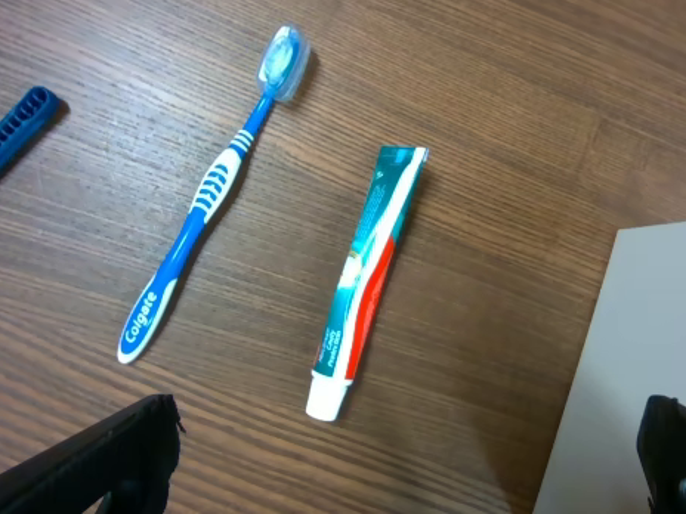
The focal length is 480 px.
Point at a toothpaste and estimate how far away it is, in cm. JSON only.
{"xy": [364, 284], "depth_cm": 23.6}
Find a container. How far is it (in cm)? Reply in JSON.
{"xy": [633, 381], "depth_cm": 22.4}
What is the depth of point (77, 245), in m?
0.233
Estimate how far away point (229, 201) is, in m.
0.247
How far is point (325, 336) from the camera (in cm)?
23.6
